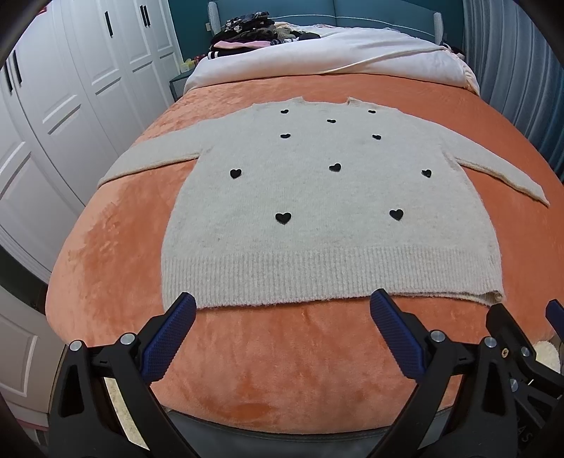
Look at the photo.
1. Locate a small grey knit sweater and estimate the distance from the camera (centimetres).
x=316, y=197, 28.9 cm
2. Please compare point x=138, y=99 and point x=383, y=349 and say which is nearer to the camera.
point x=383, y=349
3. Which is nearest the camera out of point x=143, y=247 and the white duvet near x=334, y=52?
point x=143, y=247
